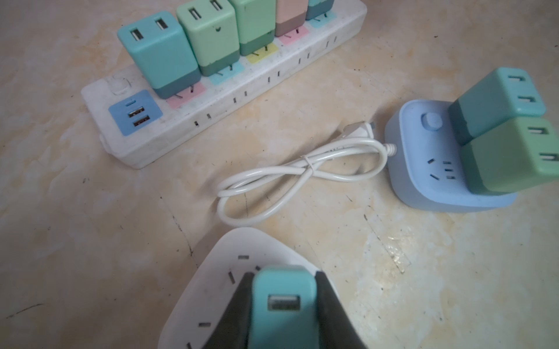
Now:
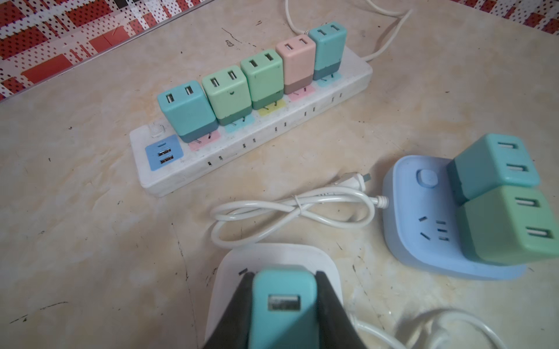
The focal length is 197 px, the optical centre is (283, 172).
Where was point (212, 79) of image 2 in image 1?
[191, 10]
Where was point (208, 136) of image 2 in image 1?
[190, 90]
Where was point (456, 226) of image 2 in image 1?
[461, 164]
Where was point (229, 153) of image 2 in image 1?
[219, 109]
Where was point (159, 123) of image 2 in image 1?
[121, 76]
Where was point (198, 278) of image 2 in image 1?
[204, 251]
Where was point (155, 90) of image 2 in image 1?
[102, 37]
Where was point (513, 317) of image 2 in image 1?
[500, 239]
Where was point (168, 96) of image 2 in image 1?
[133, 32]
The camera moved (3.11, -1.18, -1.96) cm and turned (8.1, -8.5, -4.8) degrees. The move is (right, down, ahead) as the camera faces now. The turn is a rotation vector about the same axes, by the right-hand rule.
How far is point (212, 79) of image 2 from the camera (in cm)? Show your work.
Same point in image 1: (191, 10)
Lens distortion: small, but non-square pixels can throw off triangulation
Estimated depth ≈ 19.0 cm
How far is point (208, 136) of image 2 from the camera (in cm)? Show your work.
Same point in image 1: (190, 90)
Lens distortion: small
Without the rotation = (190, 90) rotated by (-8.1, 8.5, 4.8) degrees = (232, 119)
Shift in x = 232 − 208 = 24 px
Pixels from centre = 232 − 283 = -51 px
Depth = (focal length × move right − pixels from centre × move ahead) ÷ shift = (197 × 3.11 − (-51) × (-1.96)) ÷ 24 = (612.67 − 99.96) ÷ 24 = 512.71 ÷ 24 = 21.4 cm
